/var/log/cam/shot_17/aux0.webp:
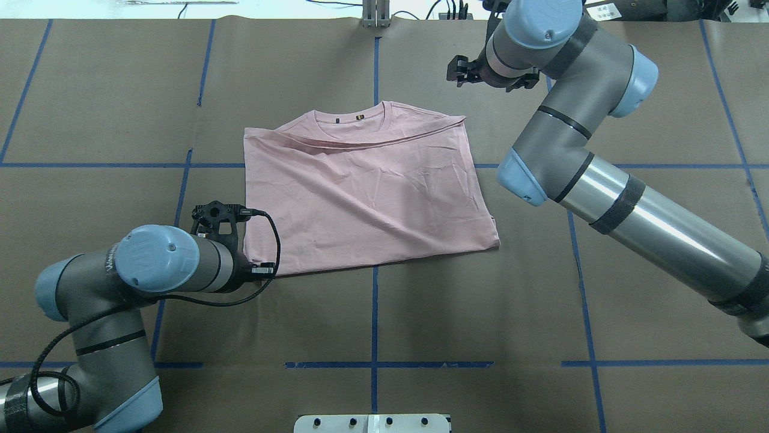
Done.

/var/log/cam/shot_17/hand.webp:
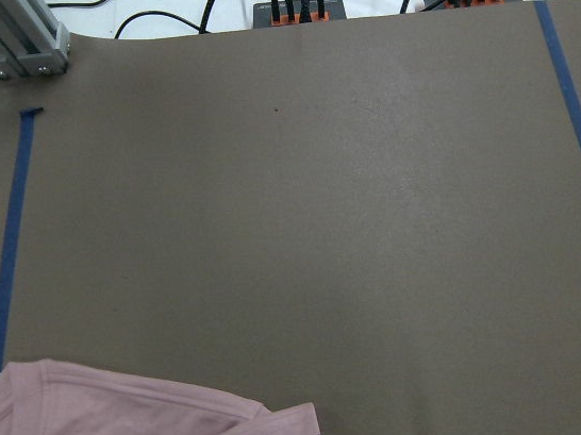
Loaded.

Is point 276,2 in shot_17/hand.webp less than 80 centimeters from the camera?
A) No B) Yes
B)
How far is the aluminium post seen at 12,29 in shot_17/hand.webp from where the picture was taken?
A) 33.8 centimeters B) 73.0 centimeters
A)
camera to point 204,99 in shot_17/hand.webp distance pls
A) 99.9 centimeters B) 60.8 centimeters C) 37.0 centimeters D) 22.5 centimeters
C)
